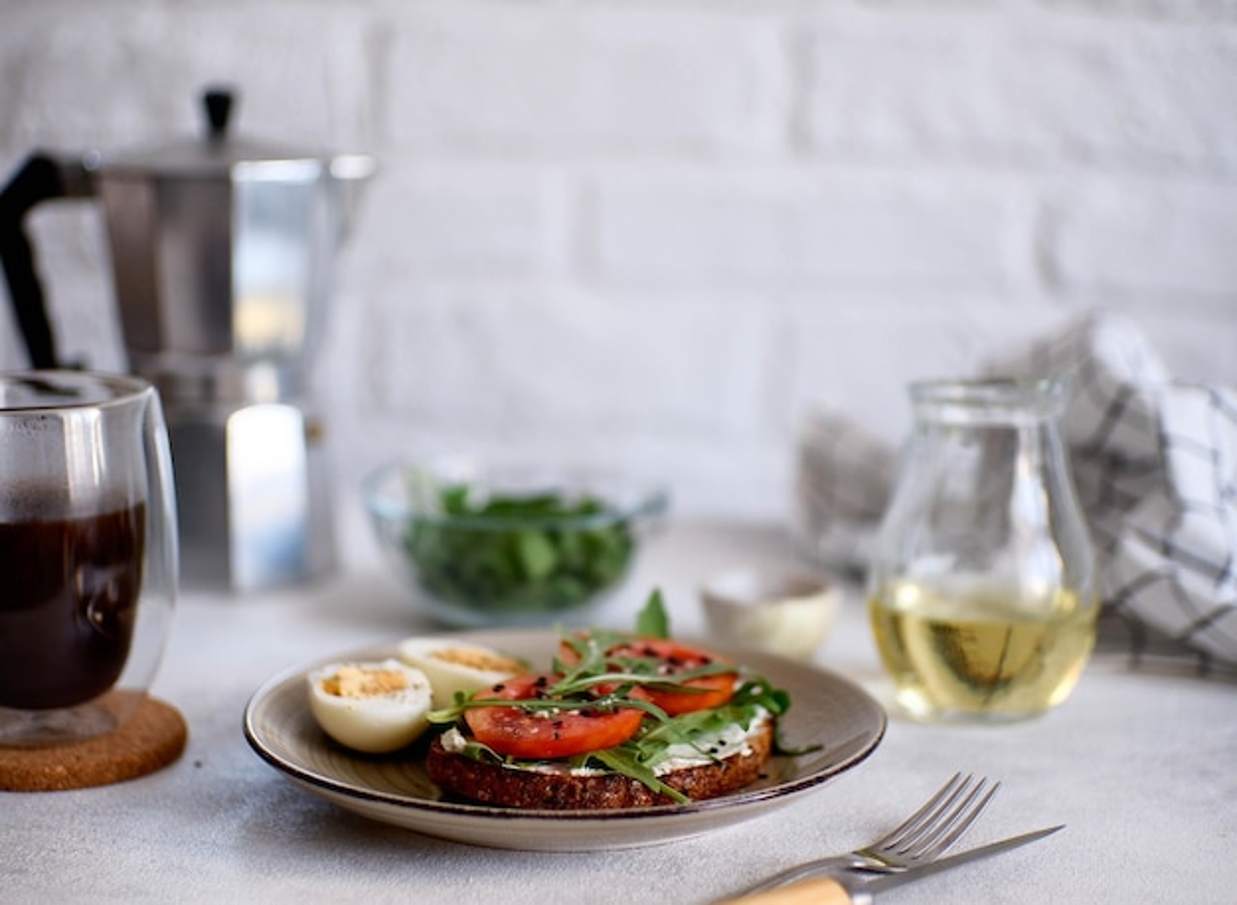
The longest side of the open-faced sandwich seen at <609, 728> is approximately twelve centimetres.
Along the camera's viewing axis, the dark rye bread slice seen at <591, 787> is seventy-four centimetres out.
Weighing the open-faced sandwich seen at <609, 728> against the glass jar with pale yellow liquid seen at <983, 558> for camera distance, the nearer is the open-faced sandwich.
